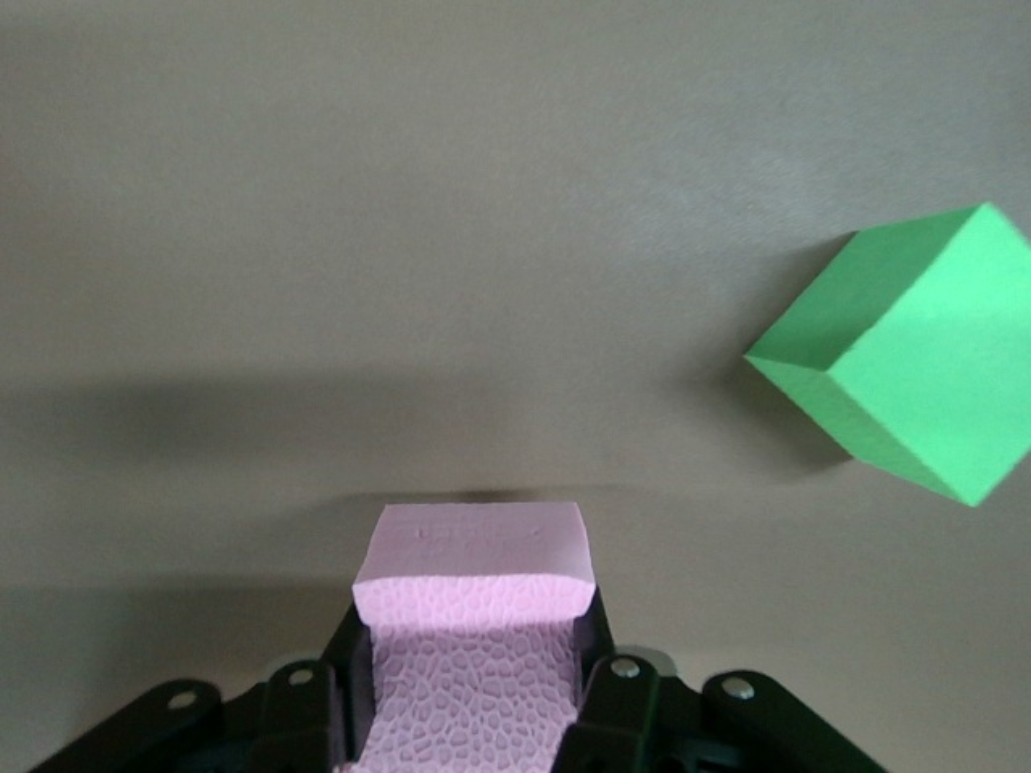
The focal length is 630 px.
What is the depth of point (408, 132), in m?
0.22
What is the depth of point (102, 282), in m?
0.22
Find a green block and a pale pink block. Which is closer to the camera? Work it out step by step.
Green block: at (904, 350), depth ~ 17.0 cm
Pale pink block: at (445, 564), depth ~ 13.7 cm
Compare the depths: 13.7 < 17.0
Closer: pale pink block
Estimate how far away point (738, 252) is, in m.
0.22
